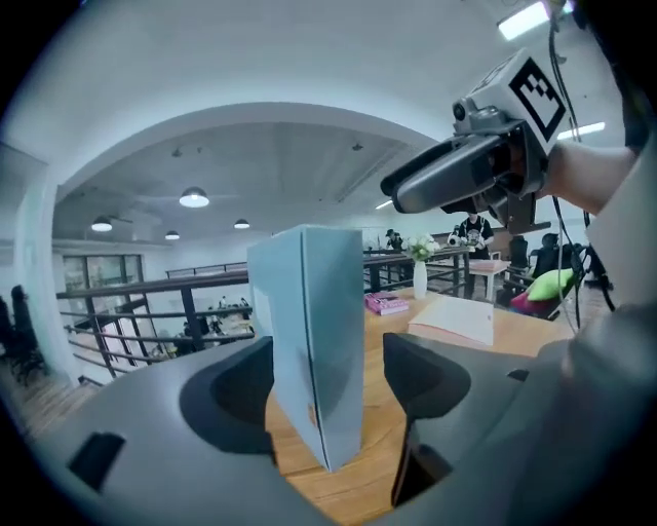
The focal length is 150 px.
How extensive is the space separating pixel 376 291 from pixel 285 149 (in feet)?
11.845

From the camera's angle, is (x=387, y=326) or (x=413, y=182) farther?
(x=387, y=326)

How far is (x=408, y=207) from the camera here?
3.81 inches

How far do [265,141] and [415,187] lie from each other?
3769 mm

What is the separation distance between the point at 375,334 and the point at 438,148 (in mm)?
534

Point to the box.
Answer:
[313, 340]

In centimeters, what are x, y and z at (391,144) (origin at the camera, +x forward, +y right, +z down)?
(297.3, 143.4, -274.4)

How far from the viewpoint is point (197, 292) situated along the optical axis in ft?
17.666

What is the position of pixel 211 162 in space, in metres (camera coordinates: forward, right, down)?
(2.772, -2.779, -2.344)

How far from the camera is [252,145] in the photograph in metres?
2.622

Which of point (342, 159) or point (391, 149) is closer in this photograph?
point (391, 149)

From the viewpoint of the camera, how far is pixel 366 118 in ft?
3.190

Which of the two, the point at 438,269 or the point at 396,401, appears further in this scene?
the point at 438,269

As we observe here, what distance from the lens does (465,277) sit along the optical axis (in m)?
1.418

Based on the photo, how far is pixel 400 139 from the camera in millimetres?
1207

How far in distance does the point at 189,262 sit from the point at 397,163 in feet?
27.566

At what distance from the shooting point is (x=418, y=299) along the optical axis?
781mm

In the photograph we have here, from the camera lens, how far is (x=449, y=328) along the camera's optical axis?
345 mm
